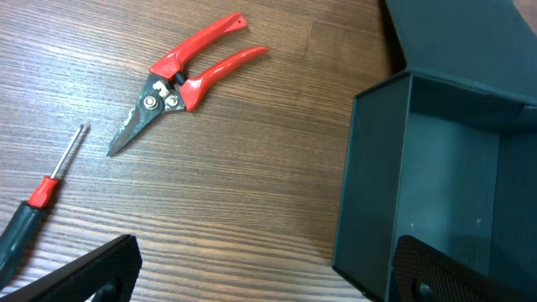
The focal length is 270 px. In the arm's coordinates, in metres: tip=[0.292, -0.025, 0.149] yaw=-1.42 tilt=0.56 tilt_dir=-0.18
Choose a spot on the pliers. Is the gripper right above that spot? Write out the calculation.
Pliers: pixel (161, 100)
Spot straight below the gripper: (231, 198)
Offset right in the image ≈ -0.064 m
Offset up in the image ≈ 0.087 m
Image right, in the arm's axes = (cos(yaw), sin(yaw)) = (cos(-1.42), sin(-1.42)) = (0.150, -0.989)
Image up, in the arm's axes = (-sin(yaw), cos(yaw)) = (0.989, 0.150)
Move = offset right · image right + offset up · image up = -0.064 · (0.150, -0.989) + 0.087 · (0.989, 0.150) = (0.076, 0.076) m
Goal = tip + move = (0.292, -0.025) + (0.076, 0.076) = (0.368, 0.051) m
Length of the move = √(0.076² + 0.076²) = 0.107 m
Lined up (within 0.02 m)? 0.107 ≥ 0.02, so no
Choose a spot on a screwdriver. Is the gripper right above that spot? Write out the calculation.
Screwdriver: pixel (23, 226)
Spot straight below the gripper: (231, 198)
Offset right in the image ≈ -0.161 m
Offset up in the image ≈ -0.019 m
Image right, in the arm's axes = (cos(yaw), sin(yaw)) = (cos(-1.42), sin(-1.42)) = (0.150, -0.989)
Image up, in the arm's axes = (-sin(yaw), cos(yaw)) = (0.989, 0.150)
Move = offset right · image right + offset up · image up = -0.161 · (0.150, -0.989) + (-0.019) · (0.989, 0.150) = (-0.043, 0.156) m
Goal = tip + move = (0.292, -0.025) + (-0.043, 0.156) = (0.249, 0.131) m
Length of the move = √((-0.043)² + 0.156²) = 0.162 m
Lined up (within 0.02 m)? 0.162 ≥ 0.02, so no
